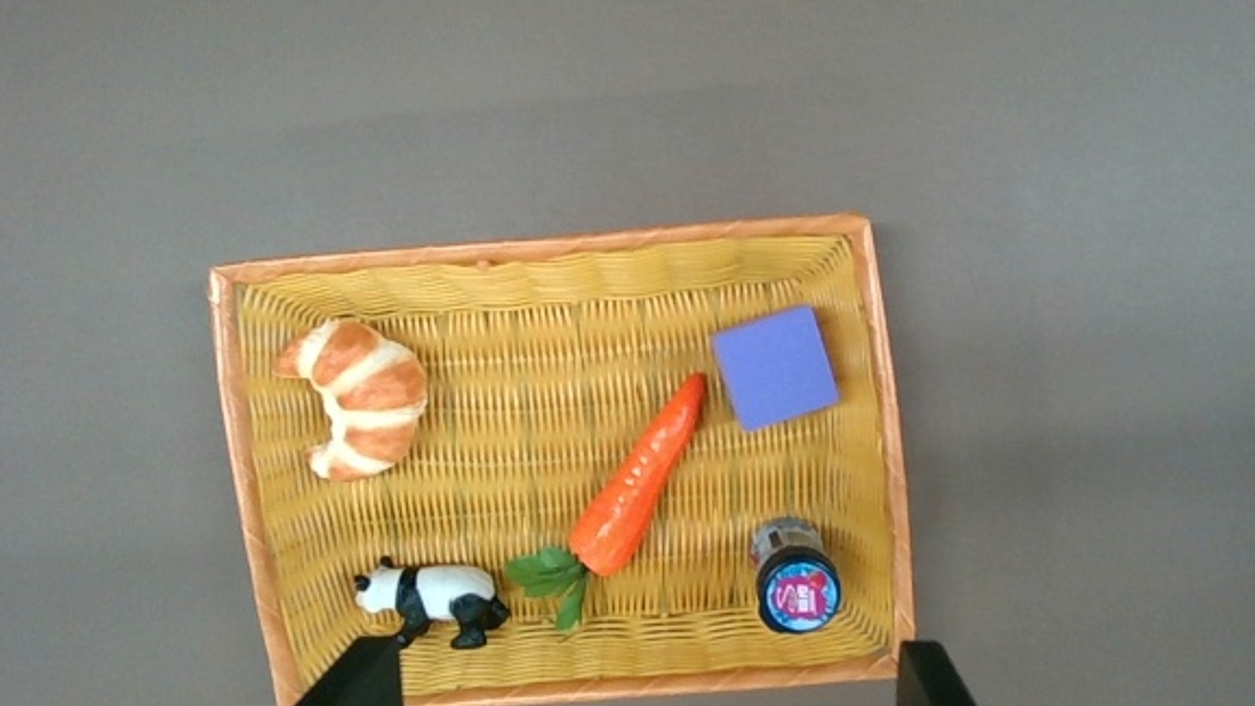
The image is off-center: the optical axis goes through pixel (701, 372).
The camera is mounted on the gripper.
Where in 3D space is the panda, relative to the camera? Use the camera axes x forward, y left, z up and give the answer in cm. (53.5, 17.8, -14.0)
